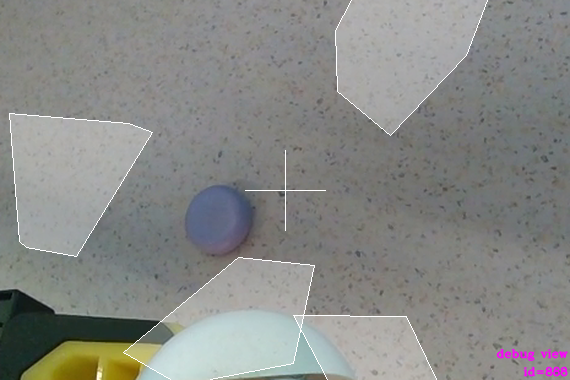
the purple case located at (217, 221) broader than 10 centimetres No.
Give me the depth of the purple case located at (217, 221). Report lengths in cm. 33.2
